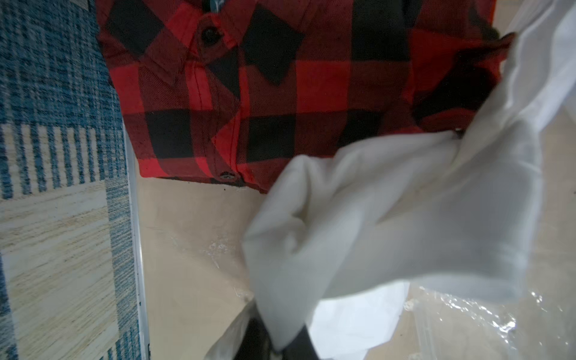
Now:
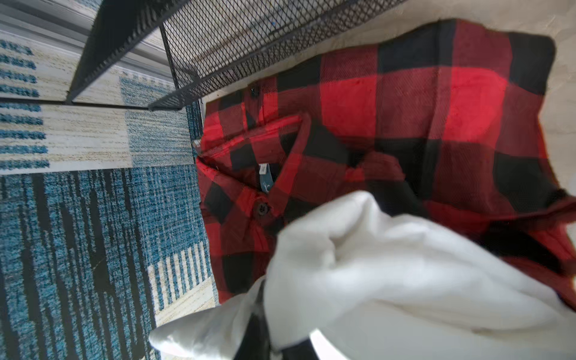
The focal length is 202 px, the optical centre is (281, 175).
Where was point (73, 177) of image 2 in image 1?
out of view
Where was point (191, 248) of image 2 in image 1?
[73, 131]
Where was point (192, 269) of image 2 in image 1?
[73, 160]
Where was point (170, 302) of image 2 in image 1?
[27, 193]
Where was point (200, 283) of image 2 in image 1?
[86, 182]
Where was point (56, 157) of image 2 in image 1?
out of view
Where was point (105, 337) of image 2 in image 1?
out of view
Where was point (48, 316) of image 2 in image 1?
out of view
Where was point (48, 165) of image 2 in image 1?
out of view
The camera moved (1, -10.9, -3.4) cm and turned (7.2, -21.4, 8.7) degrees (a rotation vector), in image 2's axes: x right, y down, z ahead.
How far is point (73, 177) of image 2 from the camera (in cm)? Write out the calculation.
Match in image 1: out of view, so can't triangulate
Depth ≈ 24.5 cm
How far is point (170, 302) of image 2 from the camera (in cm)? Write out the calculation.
Match in image 1: (27, 193)
Lens distortion: small, but non-square pixels can throw off triangulation
Depth ≈ 32.7 cm
